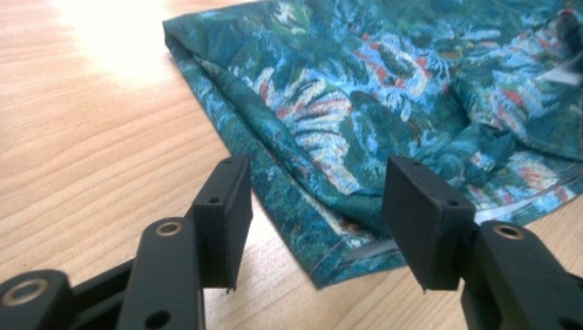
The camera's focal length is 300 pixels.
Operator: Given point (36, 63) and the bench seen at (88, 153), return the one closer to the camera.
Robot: The nearer one is the bench seen at (88, 153).
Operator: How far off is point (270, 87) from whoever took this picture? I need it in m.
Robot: I'd say 0.167 m.
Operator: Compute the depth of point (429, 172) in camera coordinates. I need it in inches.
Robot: About 3.5 in from the camera.
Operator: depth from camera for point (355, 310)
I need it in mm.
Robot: It's 116 mm away.
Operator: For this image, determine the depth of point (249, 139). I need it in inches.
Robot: I'd say 6.1 in.
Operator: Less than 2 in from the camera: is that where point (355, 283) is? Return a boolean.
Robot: false
